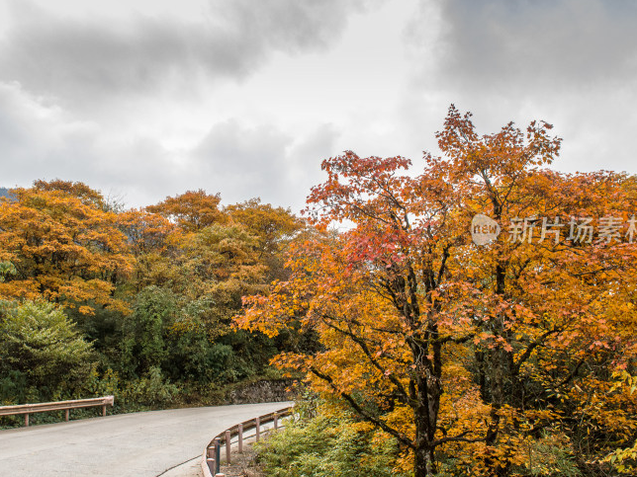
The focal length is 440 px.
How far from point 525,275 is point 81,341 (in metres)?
16.1

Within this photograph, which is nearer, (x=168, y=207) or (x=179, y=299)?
(x=179, y=299)

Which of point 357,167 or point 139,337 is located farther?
point 139,337

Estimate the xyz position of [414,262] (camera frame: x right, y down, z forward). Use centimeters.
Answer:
(170, 42, 797)

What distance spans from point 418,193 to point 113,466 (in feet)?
27.2

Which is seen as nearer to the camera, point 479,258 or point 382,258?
point 382,258

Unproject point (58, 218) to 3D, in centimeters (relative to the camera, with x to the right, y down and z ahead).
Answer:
(-1181, -89, 1951)

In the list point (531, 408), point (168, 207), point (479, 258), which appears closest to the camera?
point (479, 258)

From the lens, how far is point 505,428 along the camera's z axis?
8174mm

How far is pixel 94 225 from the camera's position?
861 inches

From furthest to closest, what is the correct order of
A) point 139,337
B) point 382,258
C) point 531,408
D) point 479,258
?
point 139,337, point 531,408, point 479,258, point 382,258

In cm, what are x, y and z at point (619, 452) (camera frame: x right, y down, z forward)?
(385, 275, 595)

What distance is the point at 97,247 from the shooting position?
22.9 metres

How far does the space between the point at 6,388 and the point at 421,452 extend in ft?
48.6

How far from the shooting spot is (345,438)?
10.3 metres

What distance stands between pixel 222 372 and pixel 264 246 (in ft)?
37.2

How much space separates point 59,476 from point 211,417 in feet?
34.7

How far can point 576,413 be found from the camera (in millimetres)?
9335

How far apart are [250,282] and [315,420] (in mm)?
13570

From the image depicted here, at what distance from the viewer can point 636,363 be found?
8571mm

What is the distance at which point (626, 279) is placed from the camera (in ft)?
25.2

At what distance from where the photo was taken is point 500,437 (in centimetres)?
837

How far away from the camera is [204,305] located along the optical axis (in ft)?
74.8
